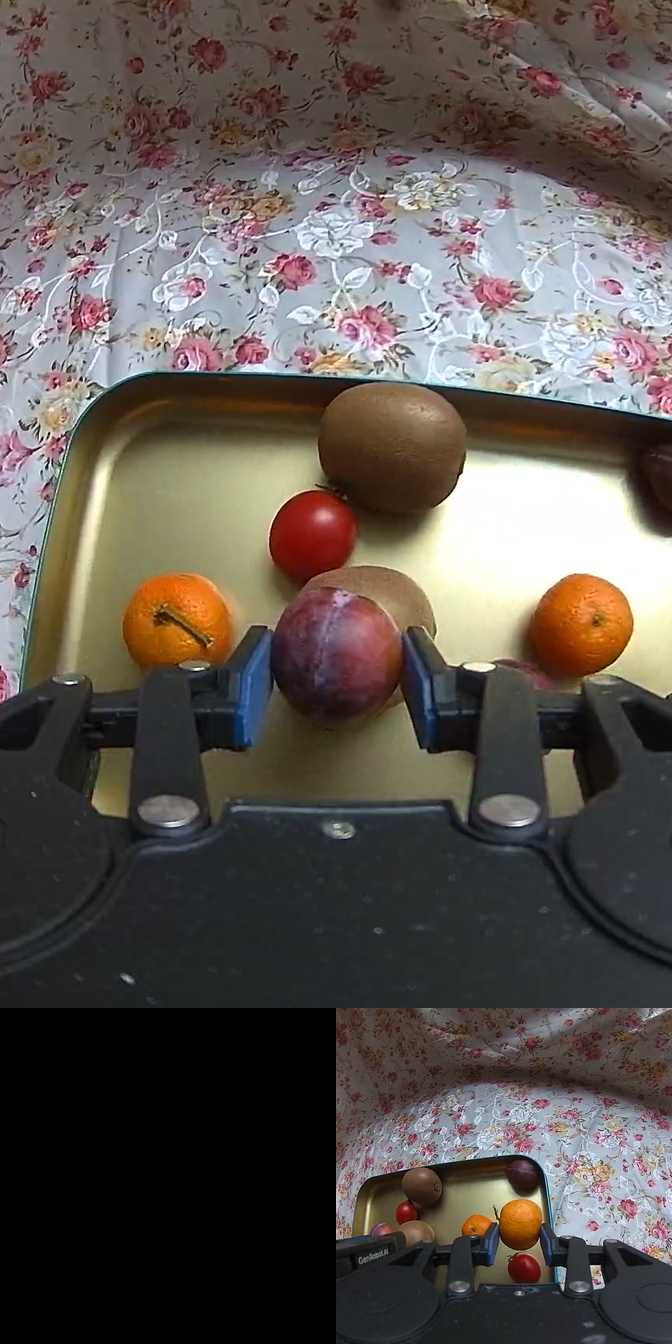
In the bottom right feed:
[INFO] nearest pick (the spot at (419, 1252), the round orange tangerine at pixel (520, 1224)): spot at (419, 1252)
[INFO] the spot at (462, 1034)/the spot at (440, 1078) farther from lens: spot at (440, 1078)
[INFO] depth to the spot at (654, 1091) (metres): 0.274
